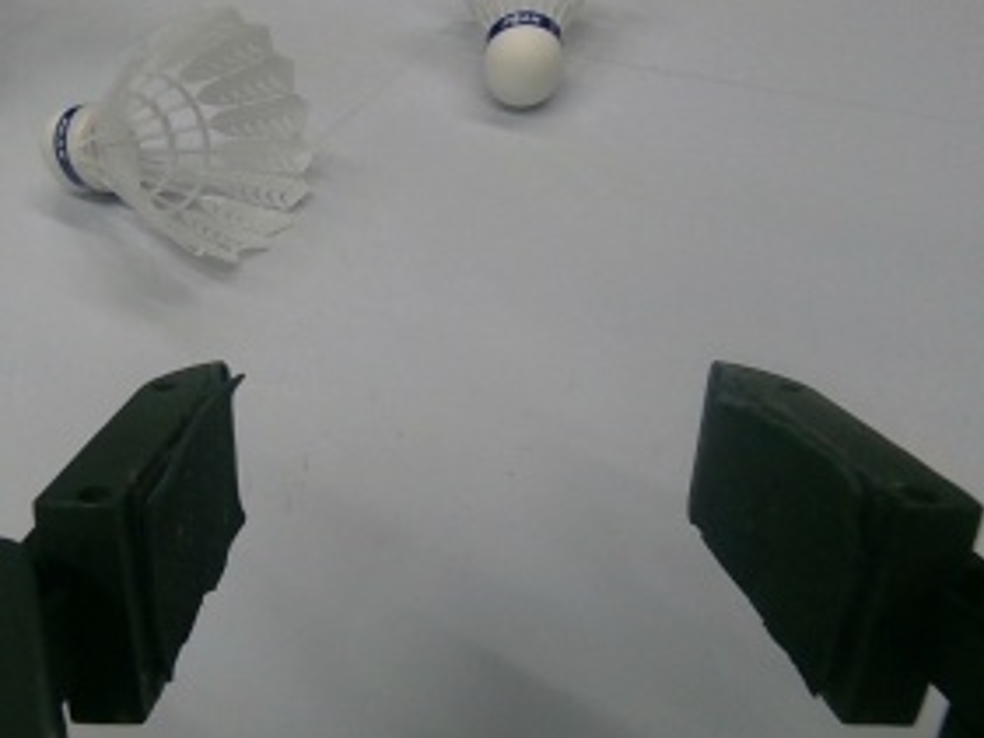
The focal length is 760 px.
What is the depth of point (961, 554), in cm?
6.5
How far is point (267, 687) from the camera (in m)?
0.131
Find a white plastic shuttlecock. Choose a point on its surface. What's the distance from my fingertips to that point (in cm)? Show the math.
Where the fingertips would meet: pixel (465, 439), depth ≈ 11.2 cm
White plastic shuttlecock: pixel (211, 110), depth ≈ 20.1 cm
Forward = object depth − fingertip depth = 20.1 − 11.2 = 8.9 cm
Right of the fingertips ≈ -6.0 cm
Down from the fingertips ≈ -8.2 cm
Distance = √(forward² + right² + down²) = √(8.9² + (-6.0)² + (-8.2)²) = 13.5 cm
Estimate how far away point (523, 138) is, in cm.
24.2
